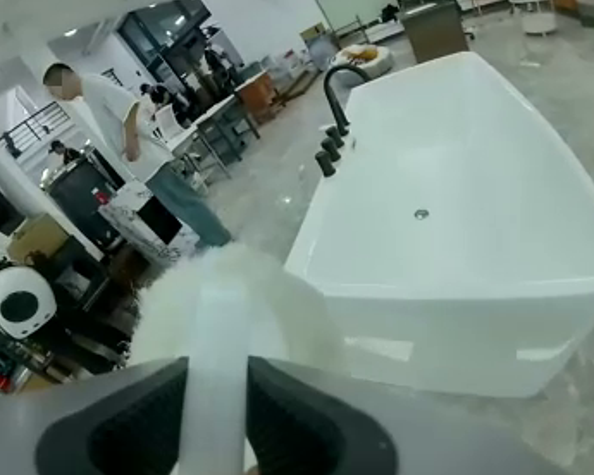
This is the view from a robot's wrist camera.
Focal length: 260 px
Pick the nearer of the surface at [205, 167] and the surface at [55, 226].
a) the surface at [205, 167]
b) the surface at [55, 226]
b
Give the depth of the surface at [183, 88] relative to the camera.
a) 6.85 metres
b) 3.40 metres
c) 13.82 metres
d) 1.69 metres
a
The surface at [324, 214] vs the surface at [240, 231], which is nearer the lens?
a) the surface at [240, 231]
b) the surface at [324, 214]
b
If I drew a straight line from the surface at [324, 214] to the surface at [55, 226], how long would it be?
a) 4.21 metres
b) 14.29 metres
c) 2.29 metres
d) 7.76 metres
c
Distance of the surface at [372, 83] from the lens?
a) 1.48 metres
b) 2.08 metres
a
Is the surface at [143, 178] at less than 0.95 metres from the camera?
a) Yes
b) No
b
